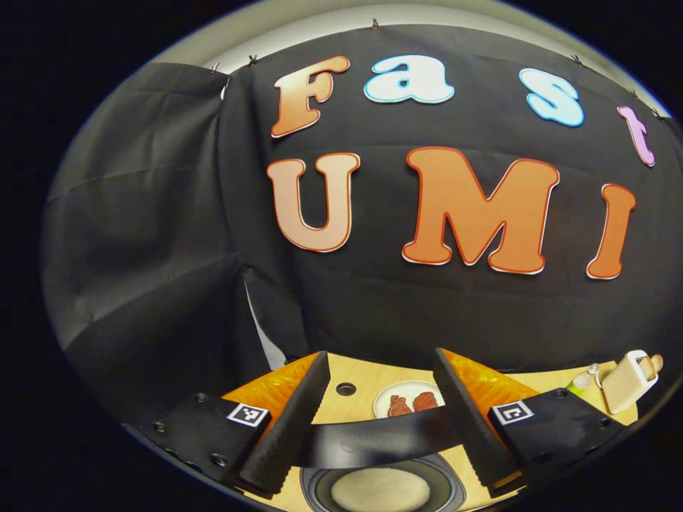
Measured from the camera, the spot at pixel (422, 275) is 49.5 centimetres away.
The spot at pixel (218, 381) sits 69.7 centimetres from the camera.
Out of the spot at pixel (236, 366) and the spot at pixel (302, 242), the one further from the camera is the spot at pixel (236, 366).
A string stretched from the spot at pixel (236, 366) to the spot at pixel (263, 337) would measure 20.9 centimetres.
